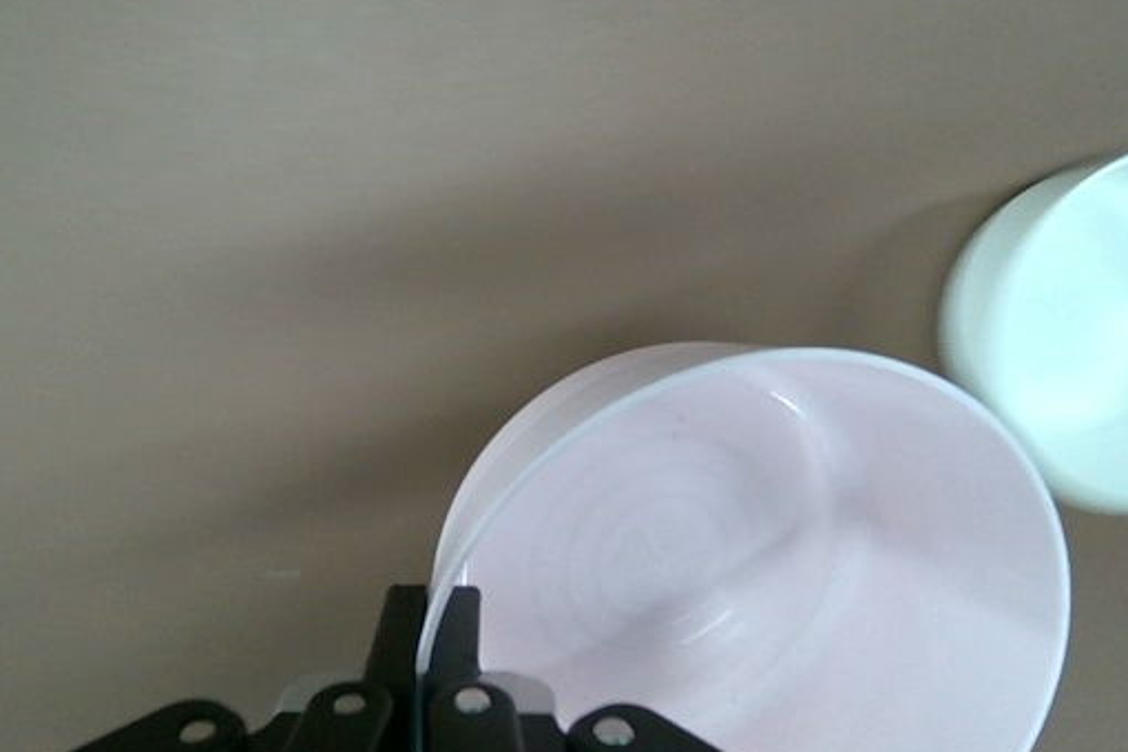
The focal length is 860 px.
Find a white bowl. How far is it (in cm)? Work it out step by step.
Position in the image: (1064, 293)
Edges: (1062, 173), (1062, 496)
Size in the image = 496 - 173 = 323 px
True size ~ 11.6 cm
Distance = focal length * true size / size in the image = 860 * 11.6 / 323 = 30.9 cm
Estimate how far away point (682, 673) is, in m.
0.194
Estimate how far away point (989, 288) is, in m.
0.302
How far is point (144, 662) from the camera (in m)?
0.325
